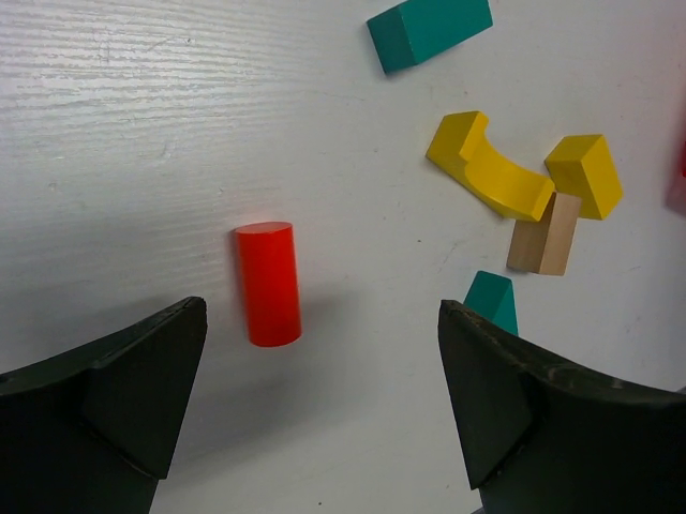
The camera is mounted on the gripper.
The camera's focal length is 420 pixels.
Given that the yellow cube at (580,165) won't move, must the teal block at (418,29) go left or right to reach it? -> Right.
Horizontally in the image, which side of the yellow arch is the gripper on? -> Left.
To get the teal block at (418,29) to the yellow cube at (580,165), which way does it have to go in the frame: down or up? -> Down.
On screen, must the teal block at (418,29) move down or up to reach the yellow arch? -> Down.
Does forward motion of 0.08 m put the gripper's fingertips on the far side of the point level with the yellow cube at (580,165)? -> No.
